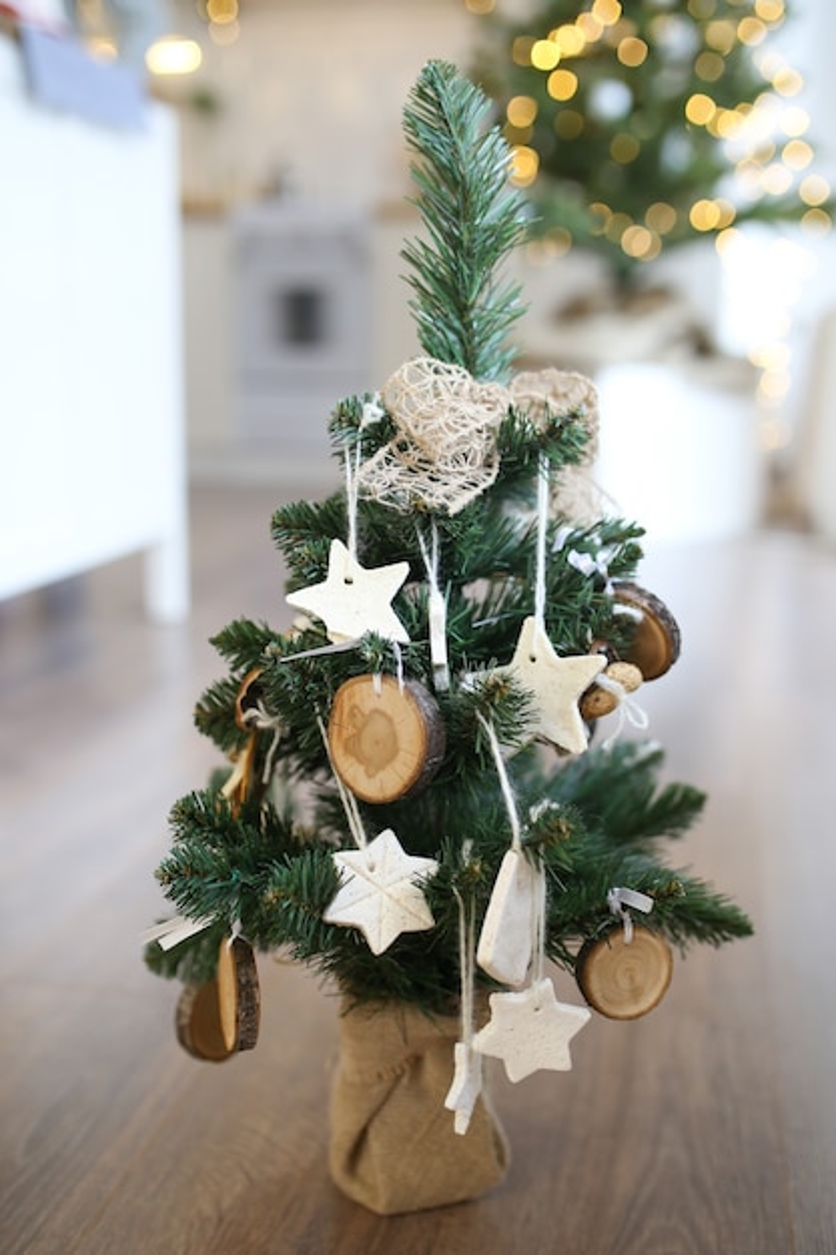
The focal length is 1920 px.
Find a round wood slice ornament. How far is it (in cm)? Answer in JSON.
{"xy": [385, 736], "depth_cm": 91.7}
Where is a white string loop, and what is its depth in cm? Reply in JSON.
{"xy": [504, 782], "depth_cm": 91.5}
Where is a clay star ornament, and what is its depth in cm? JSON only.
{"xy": [554, 686], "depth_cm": 93.2}
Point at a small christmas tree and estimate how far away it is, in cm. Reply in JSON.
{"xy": [438, 728], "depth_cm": 91.7}
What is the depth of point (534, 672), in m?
0.94
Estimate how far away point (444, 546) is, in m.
1.00
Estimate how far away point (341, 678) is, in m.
0.96
